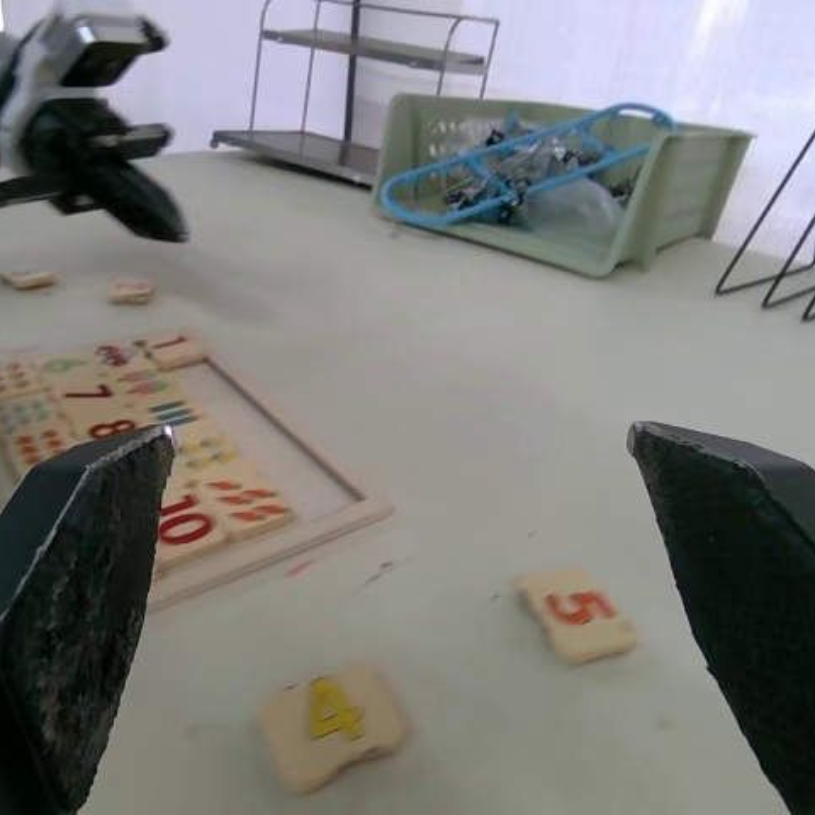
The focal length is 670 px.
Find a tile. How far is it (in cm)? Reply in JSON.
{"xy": [335, 720], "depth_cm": 17.9}
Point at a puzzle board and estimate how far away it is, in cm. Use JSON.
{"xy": [253, 493], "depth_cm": 26.5}
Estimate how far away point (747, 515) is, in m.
0.07
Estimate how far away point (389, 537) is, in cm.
25.4
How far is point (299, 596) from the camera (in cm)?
22.6
